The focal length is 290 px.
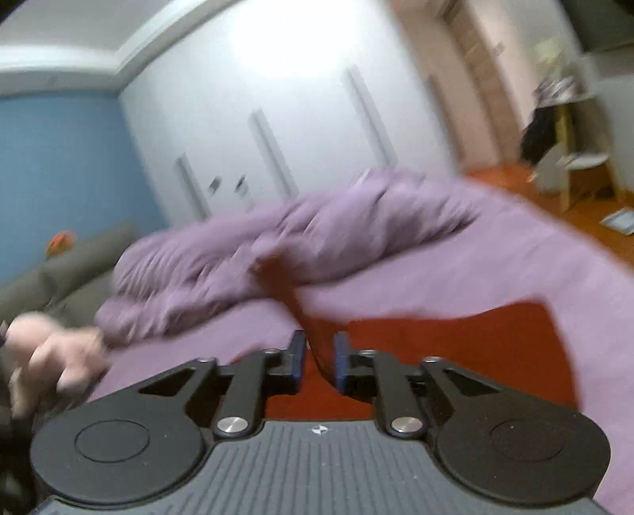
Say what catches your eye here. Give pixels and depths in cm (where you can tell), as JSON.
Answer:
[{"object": "red shirt", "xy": [317, 345]}, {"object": "crumpled lilac duvet", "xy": [277, 237], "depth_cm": 79.6}]

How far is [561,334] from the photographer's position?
23.9 cm

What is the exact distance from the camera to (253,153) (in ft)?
7.102

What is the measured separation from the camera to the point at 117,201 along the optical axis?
2.006 meters

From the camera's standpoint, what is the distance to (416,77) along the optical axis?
1.718m

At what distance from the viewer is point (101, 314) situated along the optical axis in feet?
3.310

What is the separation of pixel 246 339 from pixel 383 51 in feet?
6.944

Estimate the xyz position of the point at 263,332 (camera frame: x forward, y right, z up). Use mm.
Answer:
(608, -118, -135)

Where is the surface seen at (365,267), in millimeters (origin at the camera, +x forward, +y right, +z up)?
(675, 107, 5)

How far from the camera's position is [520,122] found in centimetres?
221.8

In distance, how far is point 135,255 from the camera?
3.939ft

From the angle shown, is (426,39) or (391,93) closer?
(391,93)

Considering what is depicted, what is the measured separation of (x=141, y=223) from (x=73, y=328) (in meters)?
1.326

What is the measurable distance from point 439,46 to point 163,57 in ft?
10.322

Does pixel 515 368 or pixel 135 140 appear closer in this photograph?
pixel 515 368

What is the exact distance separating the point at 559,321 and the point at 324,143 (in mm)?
2071

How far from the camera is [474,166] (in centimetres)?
328.7

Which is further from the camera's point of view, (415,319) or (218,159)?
(218,159)
